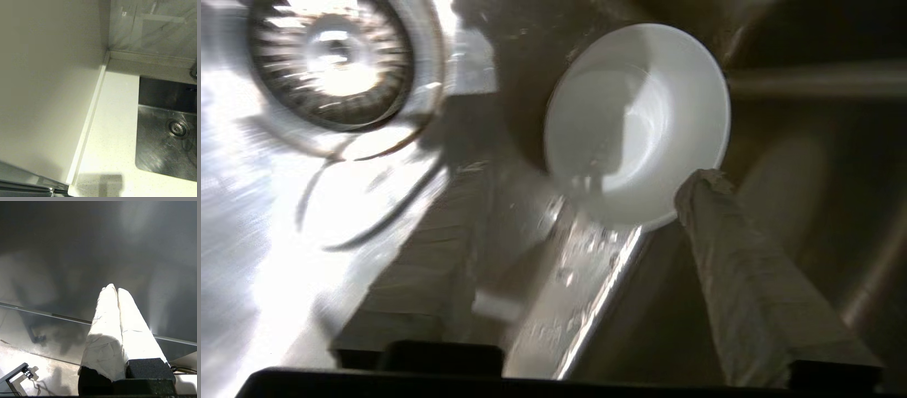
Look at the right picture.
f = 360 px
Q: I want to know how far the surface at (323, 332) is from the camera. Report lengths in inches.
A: 10 in
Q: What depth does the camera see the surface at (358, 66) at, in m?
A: 0.23 m
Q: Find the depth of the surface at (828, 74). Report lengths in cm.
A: 22 cm
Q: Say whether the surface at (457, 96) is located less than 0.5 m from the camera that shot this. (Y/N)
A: Y
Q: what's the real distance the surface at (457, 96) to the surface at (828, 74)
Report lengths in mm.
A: 248 mm
